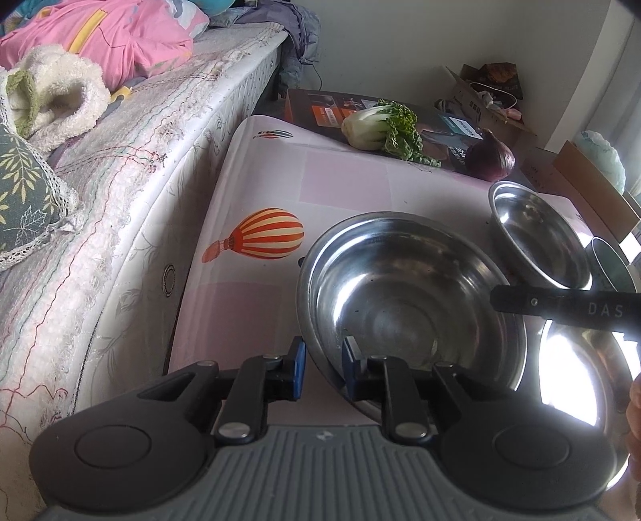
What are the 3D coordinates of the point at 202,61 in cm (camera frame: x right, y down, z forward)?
(-23.0, -40.6, 43.0)

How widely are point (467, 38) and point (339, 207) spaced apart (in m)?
1.695

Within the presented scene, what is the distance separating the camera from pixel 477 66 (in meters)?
1.258

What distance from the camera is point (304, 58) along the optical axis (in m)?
1.043

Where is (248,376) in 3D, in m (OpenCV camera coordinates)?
(-0.023, 0.031, 0.085)

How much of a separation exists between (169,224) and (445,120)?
2.249 ft

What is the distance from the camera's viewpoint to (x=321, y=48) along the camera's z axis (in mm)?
1270

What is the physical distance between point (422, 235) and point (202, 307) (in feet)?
0.564

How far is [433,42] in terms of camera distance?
3.900ft

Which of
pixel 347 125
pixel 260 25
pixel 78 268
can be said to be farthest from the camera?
pixel 260 25

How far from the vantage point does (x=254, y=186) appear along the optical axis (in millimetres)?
300

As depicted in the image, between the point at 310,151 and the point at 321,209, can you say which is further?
the point at 310,151

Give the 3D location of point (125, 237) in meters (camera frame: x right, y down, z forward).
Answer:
(-0.166, -0.031, 0.210)

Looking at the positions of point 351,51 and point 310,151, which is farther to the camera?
point 351,51

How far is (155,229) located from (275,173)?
5.99 inches

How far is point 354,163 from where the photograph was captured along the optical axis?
0.347m

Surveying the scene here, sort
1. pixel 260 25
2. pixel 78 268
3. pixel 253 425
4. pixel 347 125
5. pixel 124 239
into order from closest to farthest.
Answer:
pixel 253 425, pixel 78 268, pixel 124 239, pixel 347 125, pixel 260 25

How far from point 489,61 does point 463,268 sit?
1.823 meters

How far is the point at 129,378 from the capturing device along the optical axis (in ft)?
0.779

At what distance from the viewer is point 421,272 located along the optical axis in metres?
0.204

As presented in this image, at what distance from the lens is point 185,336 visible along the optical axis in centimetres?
20.9

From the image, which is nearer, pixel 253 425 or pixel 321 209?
pixel 253 425

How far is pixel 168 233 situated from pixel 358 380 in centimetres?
33.0
